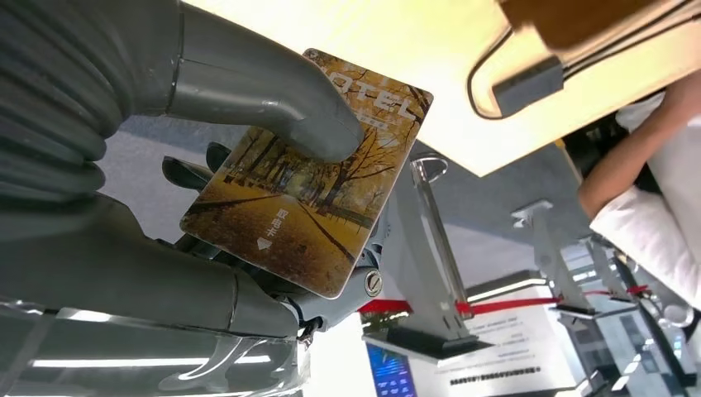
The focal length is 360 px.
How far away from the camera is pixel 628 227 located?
2.478 feet

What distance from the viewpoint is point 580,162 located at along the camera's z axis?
866 millimetres

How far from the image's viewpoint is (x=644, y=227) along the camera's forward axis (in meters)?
0.740

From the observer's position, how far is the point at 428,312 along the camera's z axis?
1375 mm

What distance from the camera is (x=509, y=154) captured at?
22.44 inches

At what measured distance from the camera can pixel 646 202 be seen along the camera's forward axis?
2.444ft

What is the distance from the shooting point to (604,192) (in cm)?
79.4

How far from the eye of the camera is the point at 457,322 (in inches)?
53.71

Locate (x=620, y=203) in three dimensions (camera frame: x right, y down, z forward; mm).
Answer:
(588, 1, 765)
